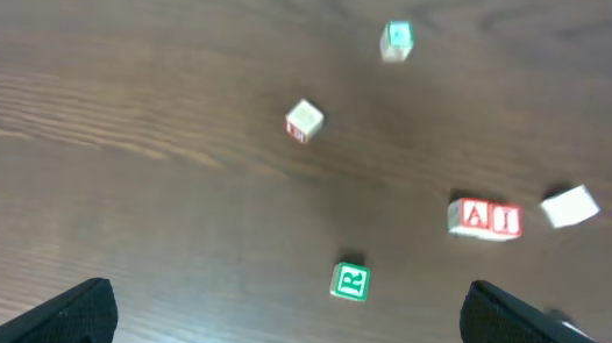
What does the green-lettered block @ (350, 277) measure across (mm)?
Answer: About 33 millimeters.
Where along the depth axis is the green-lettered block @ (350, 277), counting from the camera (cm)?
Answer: About 35.4 centimeters.
